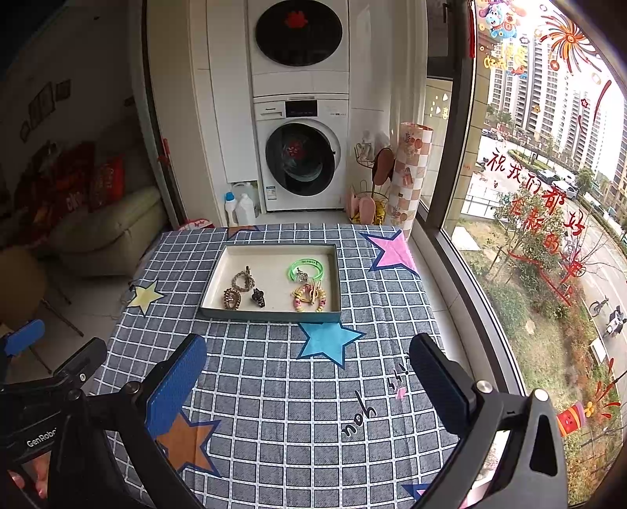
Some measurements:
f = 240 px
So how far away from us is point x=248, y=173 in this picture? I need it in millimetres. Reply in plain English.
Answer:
Estimated at 1563mm.
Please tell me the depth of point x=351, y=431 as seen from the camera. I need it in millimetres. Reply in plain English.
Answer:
It's 313mm away.
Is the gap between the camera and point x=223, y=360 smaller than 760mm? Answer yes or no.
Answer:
yes
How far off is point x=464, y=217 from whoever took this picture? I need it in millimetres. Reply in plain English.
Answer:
The camera is 1078mm from point x=464, y=217.
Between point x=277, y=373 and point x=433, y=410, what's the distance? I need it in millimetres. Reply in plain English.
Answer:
They're about 287mm apart.
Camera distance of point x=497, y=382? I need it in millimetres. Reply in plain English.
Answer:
671mm, roughly.
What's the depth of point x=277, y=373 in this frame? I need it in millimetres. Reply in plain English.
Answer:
I'd say 394mm.
